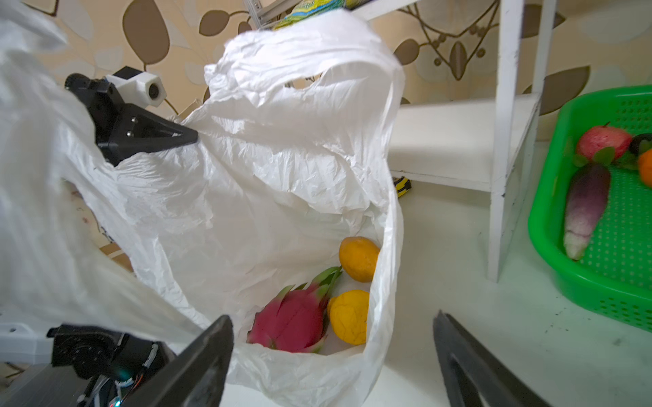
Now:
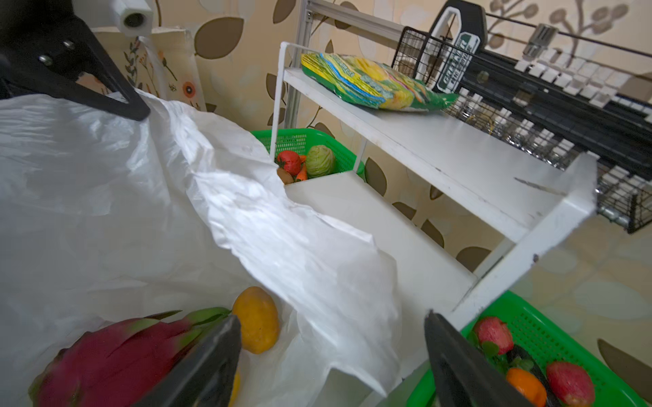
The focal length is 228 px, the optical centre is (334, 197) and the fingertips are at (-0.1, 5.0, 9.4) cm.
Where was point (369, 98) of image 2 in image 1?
[335, 2]
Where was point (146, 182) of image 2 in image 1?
[222, 184]
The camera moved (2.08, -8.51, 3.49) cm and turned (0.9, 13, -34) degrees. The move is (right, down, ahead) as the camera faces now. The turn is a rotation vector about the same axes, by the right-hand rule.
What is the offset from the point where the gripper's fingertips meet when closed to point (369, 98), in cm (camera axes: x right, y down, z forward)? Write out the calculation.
Same point in image 1: (335, 2)
Lens distortion: small
With the camera's turn undone = (335, 2) rotated by (-0.9, -13, 34) degrees = (391, 32)
Disparity in y = 32 - 98 = -66 px
Pixels from centre = 32 - 197 = -165 px
Depth = (focal length · move down - pixels from centre · move ahead) / disparity = (228 · (-8.51) - (-165) · 3.49) / (-66) = (-1940.28 - (-575.85)) / (-66) = -1364.43 / (-66) = 20.7 cm
Right of the camera ≈ 3.2 cm
Down from the camera ≈ -8.4 cm
Offset = (right, down, depth) - fingertips = (3.2, -8.4, 20.7) - (-0.1, 5.0, 9.4) = (3.3, -13.4, 11.3) cm
Between the fingers? no
